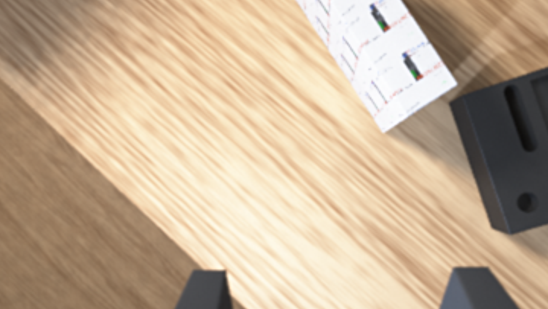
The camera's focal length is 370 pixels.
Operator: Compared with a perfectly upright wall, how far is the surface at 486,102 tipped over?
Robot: Approx. 90°.
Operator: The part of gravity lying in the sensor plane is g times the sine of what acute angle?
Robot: Approx. 8°.
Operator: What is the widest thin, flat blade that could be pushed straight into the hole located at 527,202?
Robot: Approx. 2.3 centimeters.
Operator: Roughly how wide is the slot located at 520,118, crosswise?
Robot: Approx. 1.7 centimeters.
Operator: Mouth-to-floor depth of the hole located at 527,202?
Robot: Approx. 1.4 centimeters.
